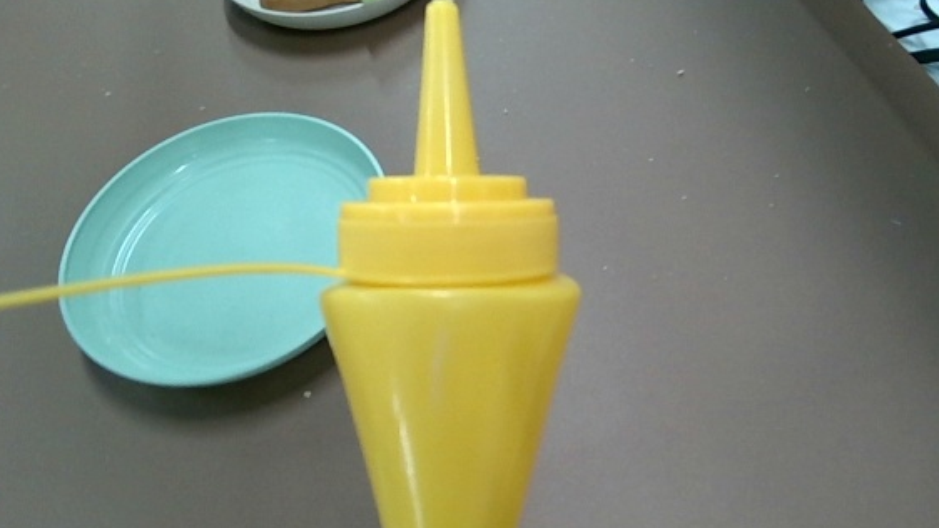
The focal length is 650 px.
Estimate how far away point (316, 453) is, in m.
0.336
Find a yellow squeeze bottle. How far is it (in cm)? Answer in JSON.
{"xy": [451, 313], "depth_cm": 8.8}
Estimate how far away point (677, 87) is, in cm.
44.2
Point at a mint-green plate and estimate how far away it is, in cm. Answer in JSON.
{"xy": [251, 187], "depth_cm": 41.9}
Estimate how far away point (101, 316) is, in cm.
37.0
